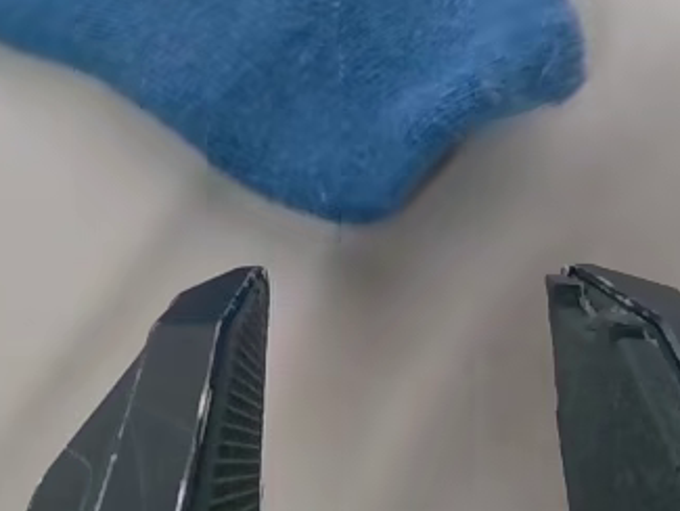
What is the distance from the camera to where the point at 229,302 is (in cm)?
8.3

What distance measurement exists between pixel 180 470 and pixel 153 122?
9.3cm

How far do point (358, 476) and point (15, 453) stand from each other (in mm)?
59

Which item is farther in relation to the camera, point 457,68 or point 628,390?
point 457,68

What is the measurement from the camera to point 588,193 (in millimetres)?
120

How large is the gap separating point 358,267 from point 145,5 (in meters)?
0.06

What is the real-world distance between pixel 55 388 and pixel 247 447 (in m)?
0.07

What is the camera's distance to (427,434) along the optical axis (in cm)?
10.9

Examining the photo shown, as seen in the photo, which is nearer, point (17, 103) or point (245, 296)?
point (245, 296)

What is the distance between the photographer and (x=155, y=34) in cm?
14.3

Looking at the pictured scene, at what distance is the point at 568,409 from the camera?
0.289 feet

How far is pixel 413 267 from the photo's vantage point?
0.398ft

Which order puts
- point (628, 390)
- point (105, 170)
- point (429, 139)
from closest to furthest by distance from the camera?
point (628, 390) → point (429, 139) → point (105, 170)

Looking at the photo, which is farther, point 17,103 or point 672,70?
point 17,103

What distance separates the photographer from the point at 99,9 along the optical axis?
14.9 cm

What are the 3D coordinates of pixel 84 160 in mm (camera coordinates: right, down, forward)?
(-46, -17, 147)

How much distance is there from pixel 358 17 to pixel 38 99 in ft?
0.22

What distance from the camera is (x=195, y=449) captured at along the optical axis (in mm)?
65

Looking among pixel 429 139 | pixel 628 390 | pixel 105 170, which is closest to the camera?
pixel 628 390

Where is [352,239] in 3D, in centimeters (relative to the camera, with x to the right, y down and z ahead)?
(0.2, -0.2, 12.6)

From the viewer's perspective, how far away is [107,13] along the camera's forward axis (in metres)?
0.15

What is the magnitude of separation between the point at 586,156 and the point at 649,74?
17 millimetres

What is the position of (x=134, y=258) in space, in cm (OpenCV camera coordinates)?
(-3.4, 0.0, 13.8)
